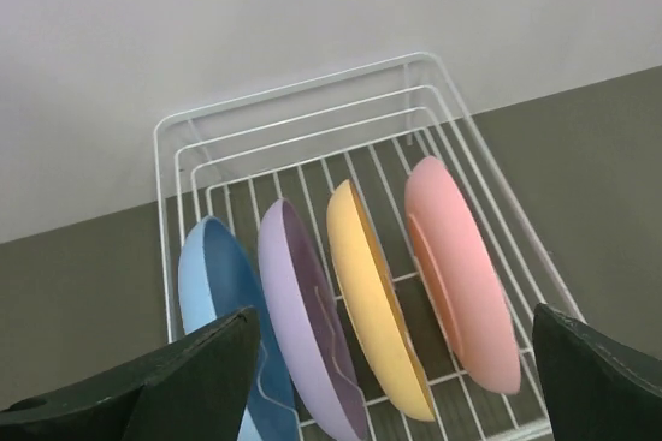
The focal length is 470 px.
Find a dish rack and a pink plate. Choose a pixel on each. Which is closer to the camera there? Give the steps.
Dish rack: pixel (236, 154), depth ≈ 55.2 cm
Pink plate: pixel (459, 274), depth ≈ 30.6 cm
Comparison: 30.6 < 55.2
Closer: pink plate
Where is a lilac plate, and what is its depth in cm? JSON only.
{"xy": [297, 295], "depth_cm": 28.0}
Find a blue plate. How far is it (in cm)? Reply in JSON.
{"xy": [234, 285], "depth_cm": 40.0}
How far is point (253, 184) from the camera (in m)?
0.57
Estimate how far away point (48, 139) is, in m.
0.47
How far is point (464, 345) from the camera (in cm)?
33.0
